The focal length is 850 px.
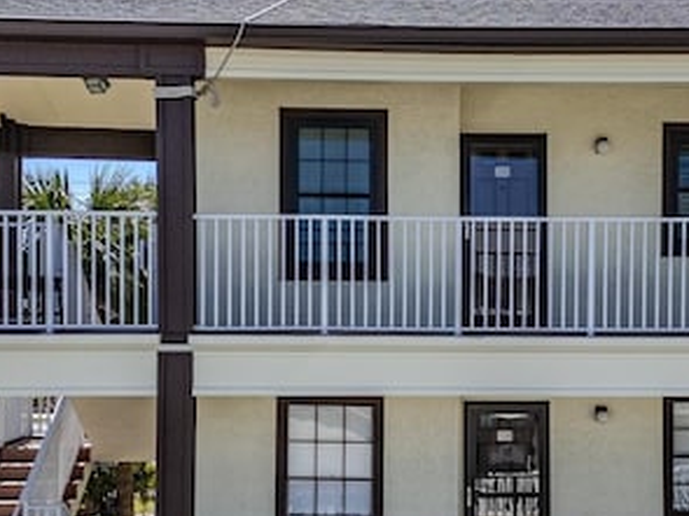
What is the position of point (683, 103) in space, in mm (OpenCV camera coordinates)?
(3696, -1677, 9145)

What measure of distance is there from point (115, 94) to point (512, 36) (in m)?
4.99

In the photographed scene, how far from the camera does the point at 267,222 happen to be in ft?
30.0

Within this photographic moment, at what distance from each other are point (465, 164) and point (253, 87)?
2.38 meters

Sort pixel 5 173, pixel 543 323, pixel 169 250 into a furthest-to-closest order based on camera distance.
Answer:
1. pixel 5 173
2. pixel 543 323
3. pixel 169 250

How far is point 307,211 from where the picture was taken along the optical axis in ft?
30.0

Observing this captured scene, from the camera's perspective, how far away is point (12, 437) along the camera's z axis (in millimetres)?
11649

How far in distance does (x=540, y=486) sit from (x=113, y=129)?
740 centimetres

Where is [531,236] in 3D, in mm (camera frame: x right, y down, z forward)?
(2021, -223, 9080)

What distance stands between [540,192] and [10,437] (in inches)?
300

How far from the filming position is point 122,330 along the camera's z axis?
301 inches

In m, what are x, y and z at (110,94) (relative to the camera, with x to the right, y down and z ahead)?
(-2.63, -1.84, 10.18)

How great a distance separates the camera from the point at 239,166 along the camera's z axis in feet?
30.3

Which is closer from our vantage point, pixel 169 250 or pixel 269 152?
pixel 169 250

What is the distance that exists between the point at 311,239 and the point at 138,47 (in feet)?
8.30

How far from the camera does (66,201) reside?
16.9 metres

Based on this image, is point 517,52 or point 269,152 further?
point 269,152

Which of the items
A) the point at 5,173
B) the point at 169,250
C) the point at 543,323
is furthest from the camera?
the point at 5,173

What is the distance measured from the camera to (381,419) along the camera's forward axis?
8940 millimetres

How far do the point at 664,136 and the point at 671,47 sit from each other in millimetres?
2006

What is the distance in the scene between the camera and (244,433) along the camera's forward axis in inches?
354

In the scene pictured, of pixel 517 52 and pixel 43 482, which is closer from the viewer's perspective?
pixel 517 52

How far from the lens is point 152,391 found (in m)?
7.51
